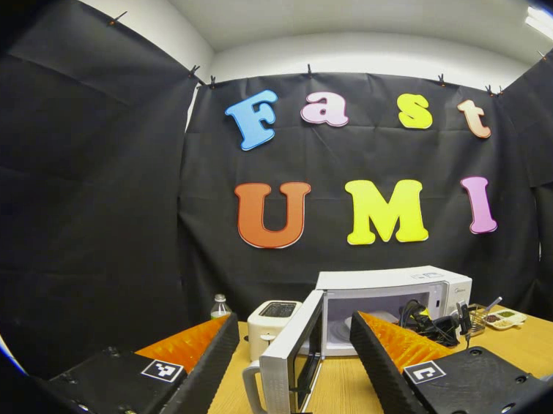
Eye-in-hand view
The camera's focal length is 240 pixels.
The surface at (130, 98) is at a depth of 0.744 meters.
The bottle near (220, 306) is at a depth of 0.548 meters.
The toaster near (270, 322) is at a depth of 0.474 meters.
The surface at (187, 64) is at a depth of 1.579 meters.
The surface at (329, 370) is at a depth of 0.418 meters.
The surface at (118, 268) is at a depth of 0.682 meters.
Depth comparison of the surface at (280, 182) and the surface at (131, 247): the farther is the surface at (280, 182).
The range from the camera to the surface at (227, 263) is 0.934 meters.
